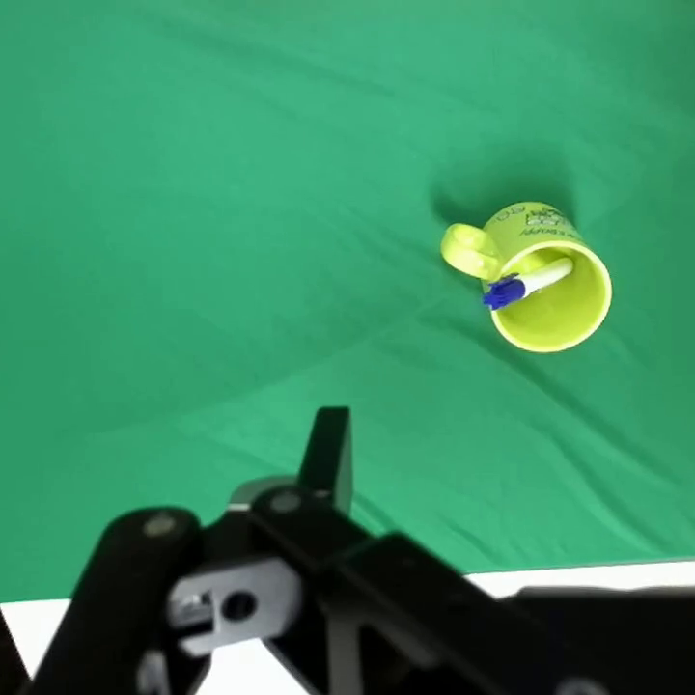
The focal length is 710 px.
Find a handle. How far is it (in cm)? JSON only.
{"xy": [467, 247], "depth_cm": 50.8}
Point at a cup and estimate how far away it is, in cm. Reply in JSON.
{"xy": [527, 237], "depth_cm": 50.1}
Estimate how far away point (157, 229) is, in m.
0.561
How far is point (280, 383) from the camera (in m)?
0.637
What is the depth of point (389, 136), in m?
0.537
